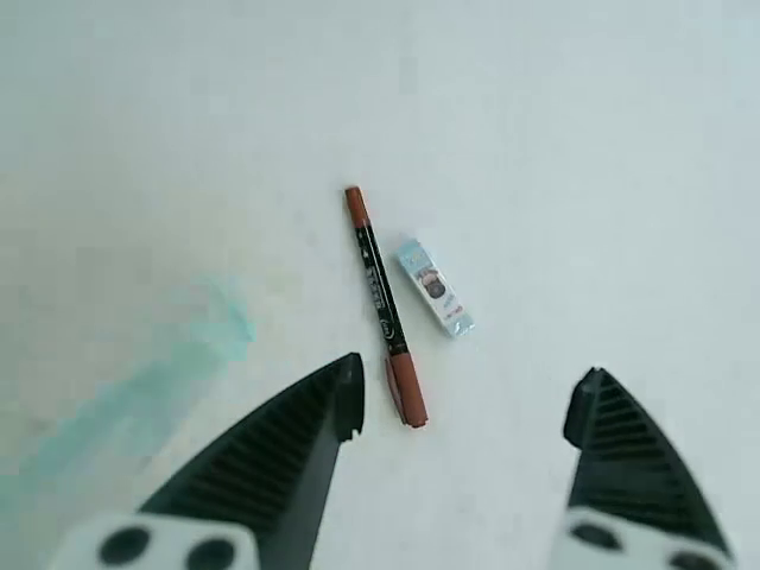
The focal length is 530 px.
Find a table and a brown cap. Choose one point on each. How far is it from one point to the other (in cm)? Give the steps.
Table: pixel (569, 118), depth ≈ 30.6 cm
Brown cap: pixel (406, 387), depth ≈ 28.0 cm
Offset across the image ≈ 17.6 cm
Depth offset = 30.6 − 28.0 = 2.6 cm
Total distance = √(offset across the image² + depth offset²) = √(17.6² + 2.6²) = 17.8 cm
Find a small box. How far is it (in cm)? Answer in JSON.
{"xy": [435, 286], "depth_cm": 29.1}
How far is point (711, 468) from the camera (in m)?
0.29
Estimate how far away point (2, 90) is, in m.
0.29
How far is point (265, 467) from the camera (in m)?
0.09
